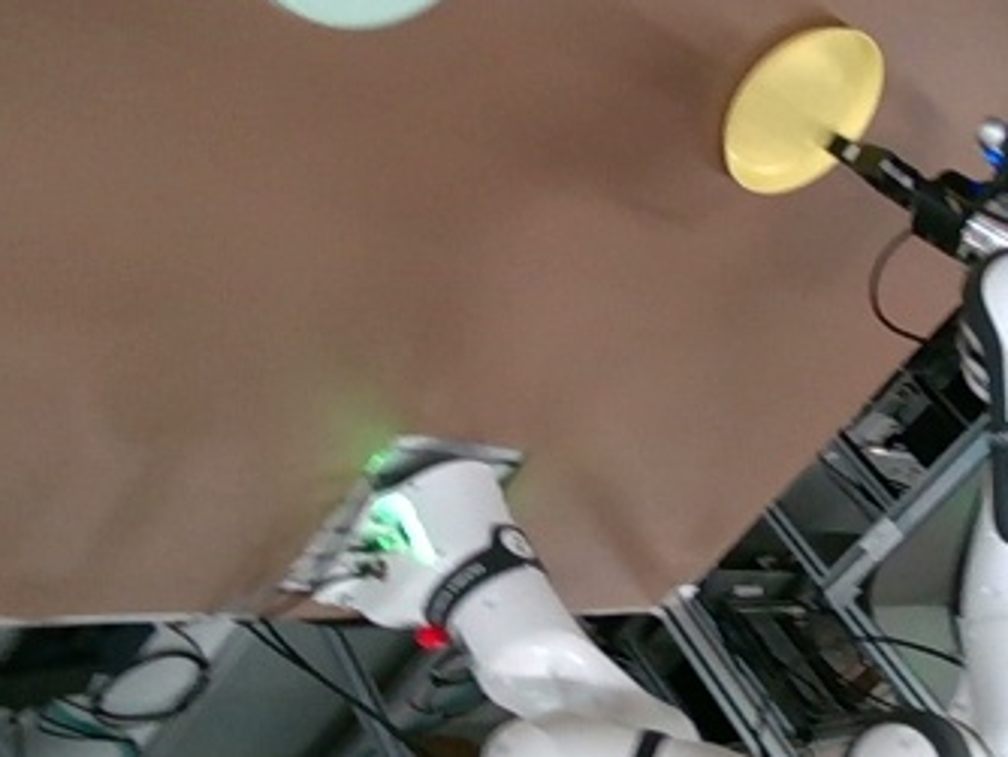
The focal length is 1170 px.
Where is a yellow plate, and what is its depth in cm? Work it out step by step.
Pixel: (813, 85)
Opposite edges: (735, 179), (865, 37)
Apparent size = sqrt((865 - 735)**2 + (179 - 37)**2) = 193 px
True size ~ 18.2 cm
Distance = focal length * true size / apparent size = 1170 * 18.2 / 193 = 110.3 cm
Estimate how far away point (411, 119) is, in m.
0.885
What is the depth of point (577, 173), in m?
1.035
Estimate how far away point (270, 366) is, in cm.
97.9
